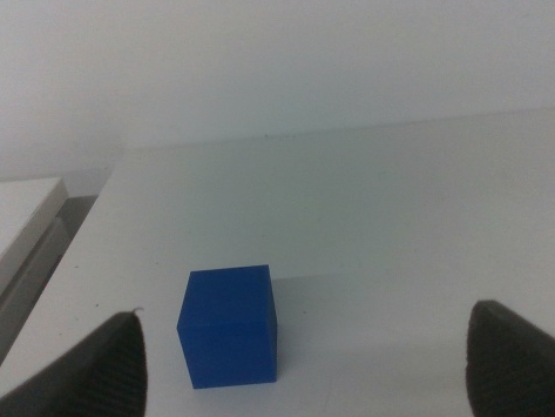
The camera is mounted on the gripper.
<question>Find the distance between point [113, 330] and the camera.</question>
<answer>About 10.5 cm.</answer>
<question>I want to know how far point [67, 103] is from the camera.</question>
<answer>I'd say 60.8 cm.</answer>
<question>Determine the distance from point [265, 236] to point [83, 342].</question>
<answer>34.9 cm or so.</answer>
<question>I wonder if point [262, 329] is further away from the camera than point [83, 342]. Yes or no?</question>
<answer>yes</answer>
